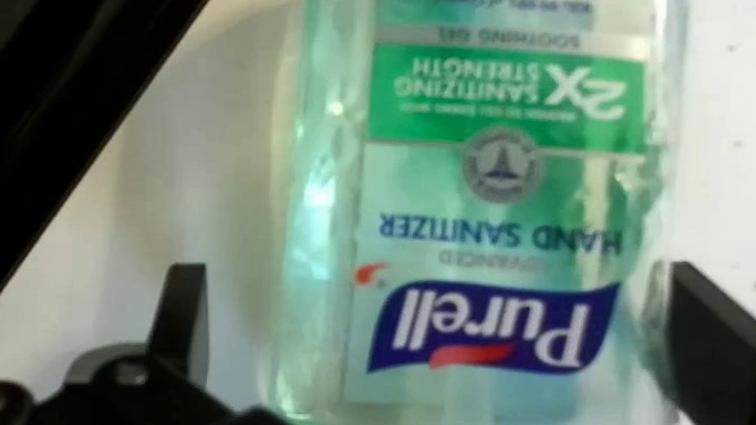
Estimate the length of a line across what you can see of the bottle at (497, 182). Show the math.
True size: about 6.6 cm
Opposite edges: (294, 176), (669, 188)
Size in the image = sqrt((669 - 294)^2 + (188 - 176)^2) = 375 px
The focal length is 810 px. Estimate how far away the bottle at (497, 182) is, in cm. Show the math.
Distance = focal length * true size / size in the image = 810 * 6.6 / 375 = 14.3 cm
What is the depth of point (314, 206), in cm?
15.0
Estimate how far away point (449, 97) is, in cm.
14.1
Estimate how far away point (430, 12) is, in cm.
14.1
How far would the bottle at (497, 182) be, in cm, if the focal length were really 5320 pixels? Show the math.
Distance = focal length * true size / size in the image = 5320 * 6.6 / 375 = 93.6 cm
